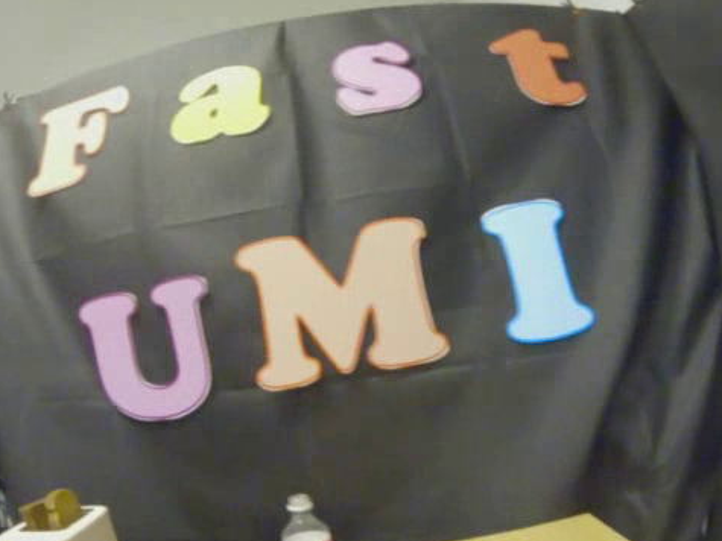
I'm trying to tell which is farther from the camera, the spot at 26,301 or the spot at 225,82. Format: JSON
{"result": "spot at 225,82"}

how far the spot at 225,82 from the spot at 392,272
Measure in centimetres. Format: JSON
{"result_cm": 73.0}

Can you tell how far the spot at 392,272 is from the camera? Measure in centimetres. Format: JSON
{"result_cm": 99.4}

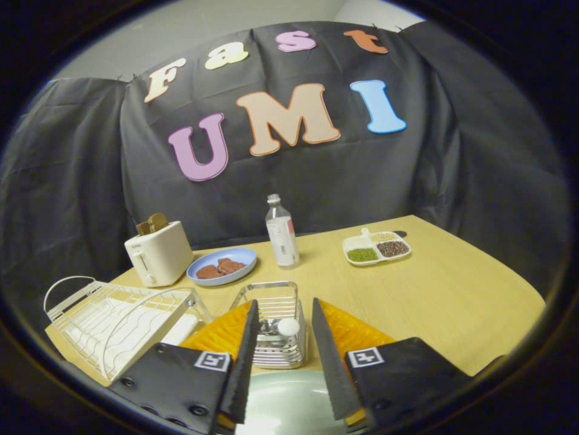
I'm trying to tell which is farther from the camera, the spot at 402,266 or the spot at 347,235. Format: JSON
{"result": "spot at 347,235"}

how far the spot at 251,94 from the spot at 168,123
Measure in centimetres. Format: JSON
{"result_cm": 45.9}

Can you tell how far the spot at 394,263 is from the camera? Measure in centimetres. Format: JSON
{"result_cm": 38.0}

